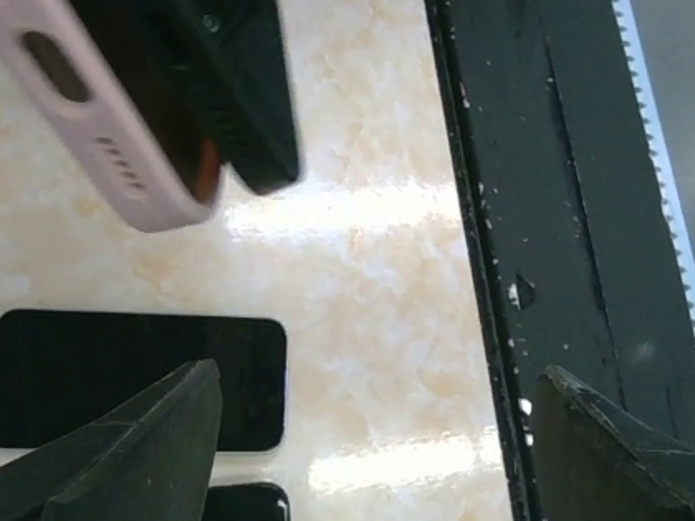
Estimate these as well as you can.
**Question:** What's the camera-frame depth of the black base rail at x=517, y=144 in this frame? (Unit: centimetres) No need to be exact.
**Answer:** It's roughly 44cm from the lens.

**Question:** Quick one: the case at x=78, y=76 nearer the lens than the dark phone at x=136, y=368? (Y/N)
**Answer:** Y

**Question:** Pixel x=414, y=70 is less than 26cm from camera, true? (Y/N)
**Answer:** N

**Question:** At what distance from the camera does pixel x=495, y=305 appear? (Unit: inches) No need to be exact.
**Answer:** The camera is 16in from pixel x=495, y=305.

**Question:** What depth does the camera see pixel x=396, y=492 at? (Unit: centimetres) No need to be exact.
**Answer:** Pixel x=396, y=492 sits about 37cm away.

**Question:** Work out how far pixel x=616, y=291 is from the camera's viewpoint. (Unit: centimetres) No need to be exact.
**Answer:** The depth is 42cm.

